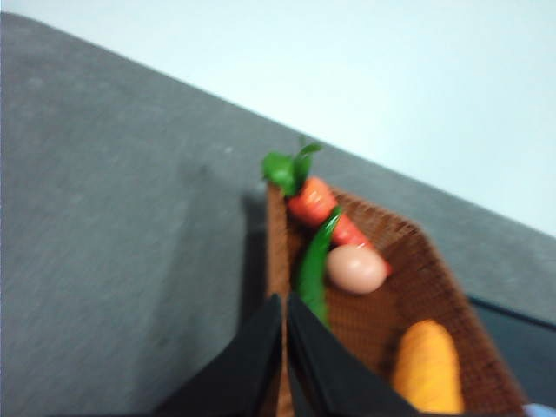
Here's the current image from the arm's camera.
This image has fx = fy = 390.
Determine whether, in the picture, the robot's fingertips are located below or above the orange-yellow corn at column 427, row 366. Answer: In the picture, the robot's fingertips are above the orange-yellow corn at column 427, row 366.
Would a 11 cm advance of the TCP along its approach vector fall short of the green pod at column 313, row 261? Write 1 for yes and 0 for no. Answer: 1
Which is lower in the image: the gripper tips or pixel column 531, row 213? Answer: The gripper tips are lower in the image.
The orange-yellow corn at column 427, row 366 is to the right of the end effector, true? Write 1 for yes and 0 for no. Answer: 1
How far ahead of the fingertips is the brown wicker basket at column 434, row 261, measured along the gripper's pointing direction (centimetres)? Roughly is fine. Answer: It's 26 cm.
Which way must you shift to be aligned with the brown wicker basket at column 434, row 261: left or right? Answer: Right.
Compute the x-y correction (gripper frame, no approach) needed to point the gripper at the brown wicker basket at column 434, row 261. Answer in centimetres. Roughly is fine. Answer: Move 16 cm right and 13 cm down.
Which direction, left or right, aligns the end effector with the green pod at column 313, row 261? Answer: Right.
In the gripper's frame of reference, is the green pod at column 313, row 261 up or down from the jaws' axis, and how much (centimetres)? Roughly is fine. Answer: Shift 10 cm down.
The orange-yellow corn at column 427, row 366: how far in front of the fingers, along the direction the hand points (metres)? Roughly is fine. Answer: It's 0.12 m.
